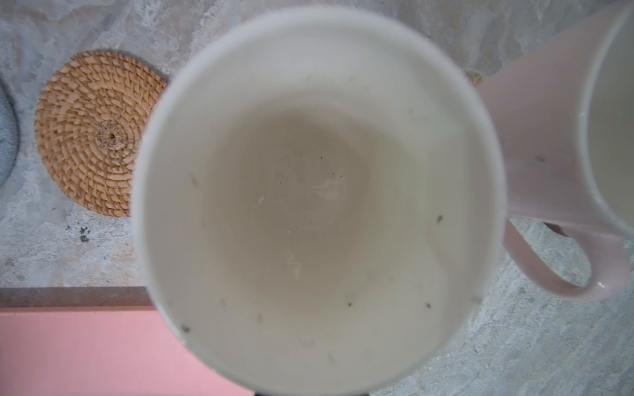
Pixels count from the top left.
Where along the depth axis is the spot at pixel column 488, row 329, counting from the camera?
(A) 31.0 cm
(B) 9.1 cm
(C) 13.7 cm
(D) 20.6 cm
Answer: (D)
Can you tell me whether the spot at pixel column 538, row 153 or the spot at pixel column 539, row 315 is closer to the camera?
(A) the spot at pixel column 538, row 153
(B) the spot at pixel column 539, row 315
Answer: (A)
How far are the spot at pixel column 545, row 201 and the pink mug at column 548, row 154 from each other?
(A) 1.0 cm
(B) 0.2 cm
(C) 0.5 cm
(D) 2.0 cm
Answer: (D)
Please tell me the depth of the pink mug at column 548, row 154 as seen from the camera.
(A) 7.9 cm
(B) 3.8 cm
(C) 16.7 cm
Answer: (A)
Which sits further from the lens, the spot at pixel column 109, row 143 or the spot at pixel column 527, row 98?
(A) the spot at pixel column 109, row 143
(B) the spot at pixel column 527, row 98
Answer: (A)
